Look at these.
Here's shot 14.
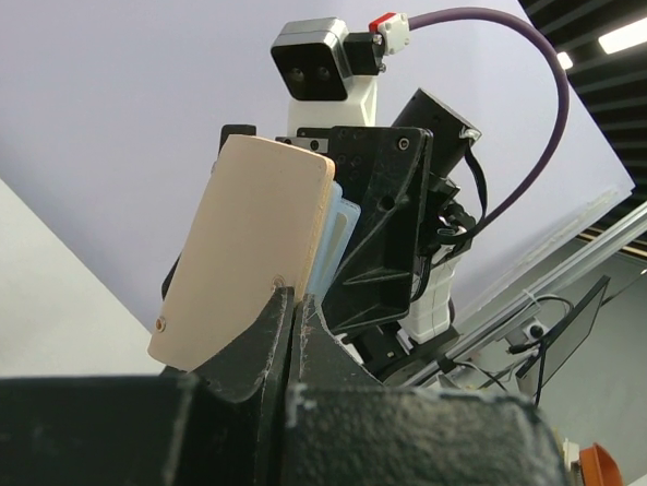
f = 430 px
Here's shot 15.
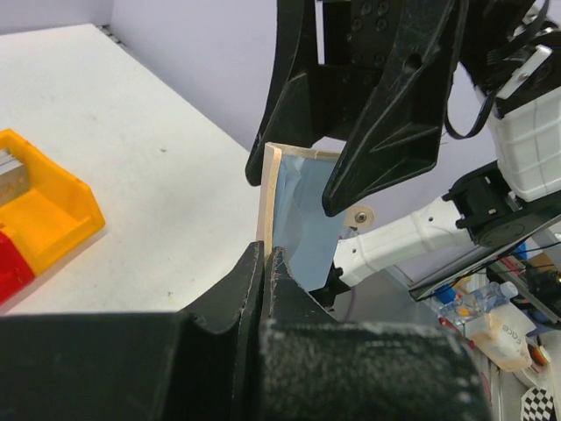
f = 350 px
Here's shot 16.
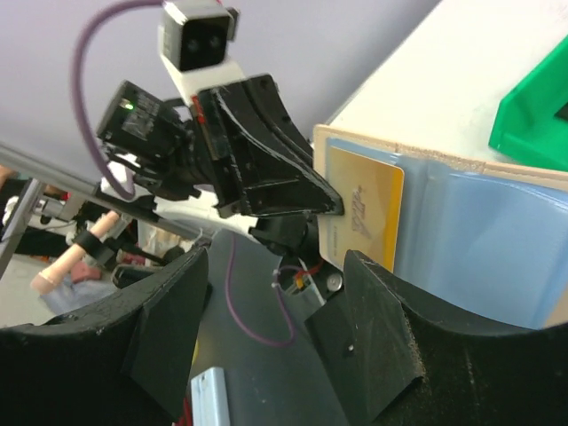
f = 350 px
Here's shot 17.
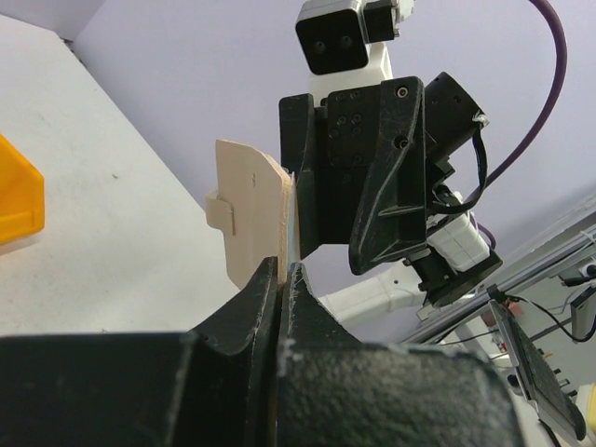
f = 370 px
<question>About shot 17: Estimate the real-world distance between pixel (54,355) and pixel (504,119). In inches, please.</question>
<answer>34.7 in</answer>
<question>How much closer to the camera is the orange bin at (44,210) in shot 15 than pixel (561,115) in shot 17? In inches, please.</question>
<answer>8.7 in</answer>
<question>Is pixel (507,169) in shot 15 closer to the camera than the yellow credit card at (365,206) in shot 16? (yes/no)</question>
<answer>no</answer>
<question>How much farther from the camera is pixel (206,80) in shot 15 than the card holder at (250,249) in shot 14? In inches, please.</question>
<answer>26.4 in</answer>
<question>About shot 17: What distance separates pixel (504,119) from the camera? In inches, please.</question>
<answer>29.6 in</answer>
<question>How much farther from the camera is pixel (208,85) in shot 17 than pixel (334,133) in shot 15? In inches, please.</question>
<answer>22.7 in</answer>
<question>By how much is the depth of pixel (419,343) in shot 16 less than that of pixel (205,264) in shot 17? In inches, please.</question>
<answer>25.4 in</answer>
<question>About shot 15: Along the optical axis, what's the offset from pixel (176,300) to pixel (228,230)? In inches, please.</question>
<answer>5.3 in</answer>
